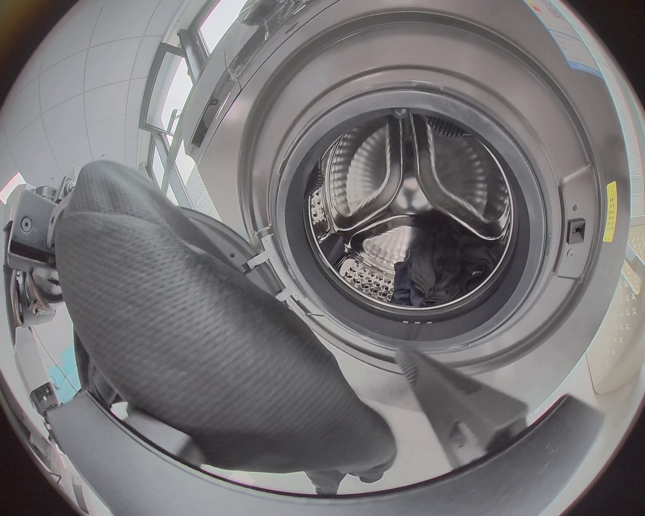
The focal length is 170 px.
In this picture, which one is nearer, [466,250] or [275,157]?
[275,157]

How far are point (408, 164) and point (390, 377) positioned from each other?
0.454m

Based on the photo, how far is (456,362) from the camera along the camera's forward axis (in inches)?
7.68

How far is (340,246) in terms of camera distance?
523 millimetres

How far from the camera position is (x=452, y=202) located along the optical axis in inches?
12.85

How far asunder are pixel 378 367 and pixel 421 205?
366 millimetres

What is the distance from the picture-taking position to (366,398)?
418mm

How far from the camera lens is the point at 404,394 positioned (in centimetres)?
30.4

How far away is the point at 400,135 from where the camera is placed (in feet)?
1.071

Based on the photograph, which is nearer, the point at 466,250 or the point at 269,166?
the point at 269,166

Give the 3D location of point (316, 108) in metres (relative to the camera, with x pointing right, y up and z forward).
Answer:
(-0.006, 0.146, 0.138)

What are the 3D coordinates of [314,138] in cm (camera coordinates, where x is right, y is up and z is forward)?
(-0.8, 11.7, 15.0)

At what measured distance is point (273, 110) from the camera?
15.6cm

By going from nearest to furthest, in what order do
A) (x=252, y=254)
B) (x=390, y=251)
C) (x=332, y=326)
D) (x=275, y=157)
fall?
(x=275, y=157) < (x=252, y=254) < (x=332, y=326) < (x=390, y=251)

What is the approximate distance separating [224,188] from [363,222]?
0.371 m

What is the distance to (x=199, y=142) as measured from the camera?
23.5 cm

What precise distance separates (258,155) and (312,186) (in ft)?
0.283

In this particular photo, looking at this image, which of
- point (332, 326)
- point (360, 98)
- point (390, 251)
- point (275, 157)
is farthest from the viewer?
point (390, 251)

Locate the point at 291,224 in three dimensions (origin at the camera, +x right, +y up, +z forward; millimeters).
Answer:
(-45, 48, 250)

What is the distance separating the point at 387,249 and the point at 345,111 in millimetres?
408

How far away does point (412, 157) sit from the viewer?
33.1 centimetres

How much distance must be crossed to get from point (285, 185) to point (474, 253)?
12.96 inches
